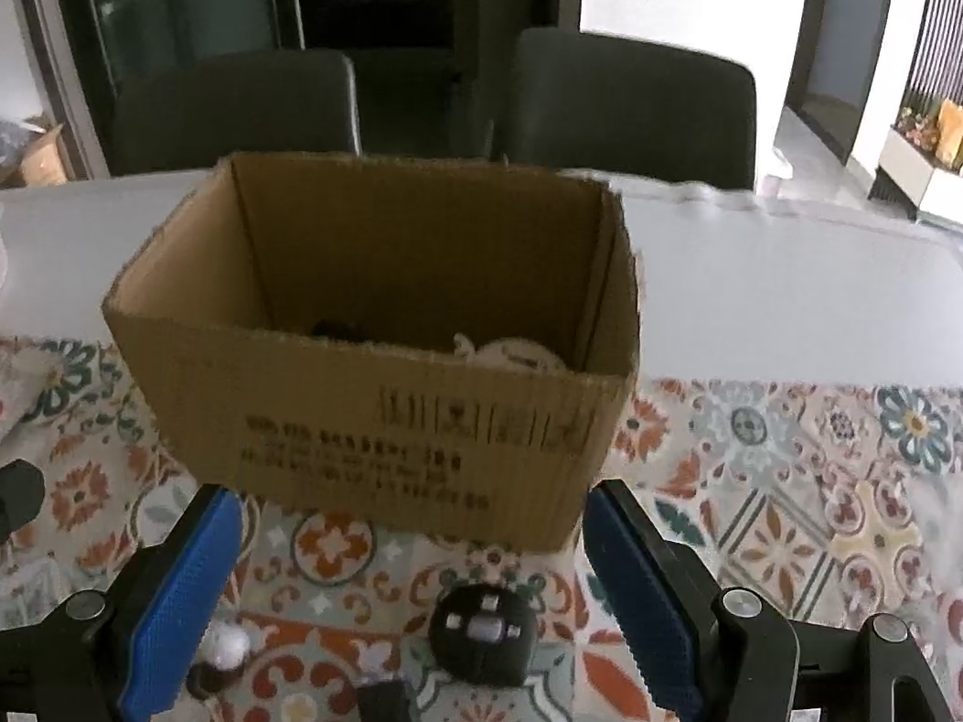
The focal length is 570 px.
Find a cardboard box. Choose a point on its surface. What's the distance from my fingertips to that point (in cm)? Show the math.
Where the fingertips would meet: pixel (415, 497), depth ≈ 12.9 cm
Cardboard box: pixel (393, 432), depth ≈ 23.3 cm
Forward = object depth - fingertip depth = 23.3 - 12.9 = 10.4 cm
Right of the fingertips ≈ -0.8 cm
Down from the fingertips ≈ 0.1 cm
Distance = √(forward² + right² + down²) = √(10.4² + (-0.8)² + 0.1²) = 10.4 cm
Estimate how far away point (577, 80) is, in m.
0.688
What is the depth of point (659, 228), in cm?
51.4
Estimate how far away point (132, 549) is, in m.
0.305
